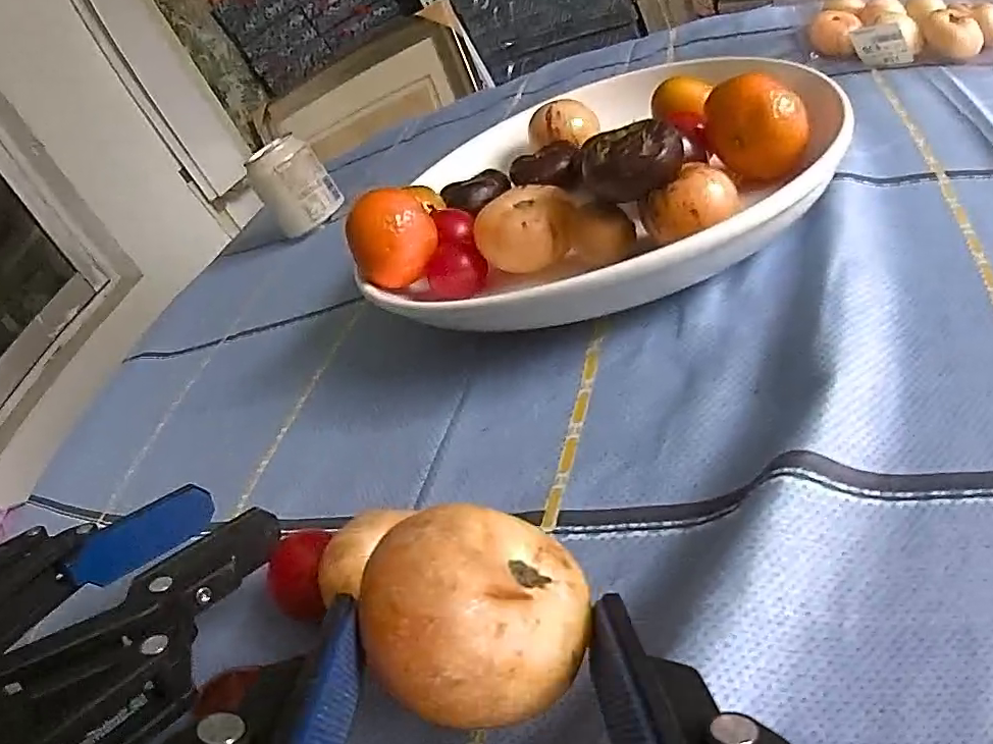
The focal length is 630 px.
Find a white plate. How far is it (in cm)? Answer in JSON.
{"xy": [663, 270], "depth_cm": 18.9}
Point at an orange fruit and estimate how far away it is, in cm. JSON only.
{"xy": [390, 228], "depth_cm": 26.1}
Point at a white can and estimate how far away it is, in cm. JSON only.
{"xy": [289, 177], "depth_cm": 49.9}
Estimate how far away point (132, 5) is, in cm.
115.2
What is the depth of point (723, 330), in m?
0.205
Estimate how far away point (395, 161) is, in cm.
57.5
